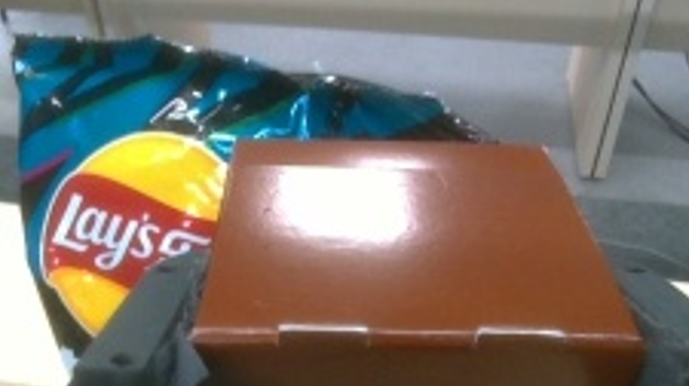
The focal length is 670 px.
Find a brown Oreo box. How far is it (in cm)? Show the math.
Position in the image: (417, 341)
Edges: (209, 379), (632, 379)
Apparent size = 632 - 209 = 423 px
True size ~ 5.1 cm
Distance = focal length * true size / apparent size = 670 * 5.1 / 423 = 8.1 cm
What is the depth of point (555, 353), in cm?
7.8
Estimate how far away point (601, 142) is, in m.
1.495
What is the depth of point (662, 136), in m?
1.688
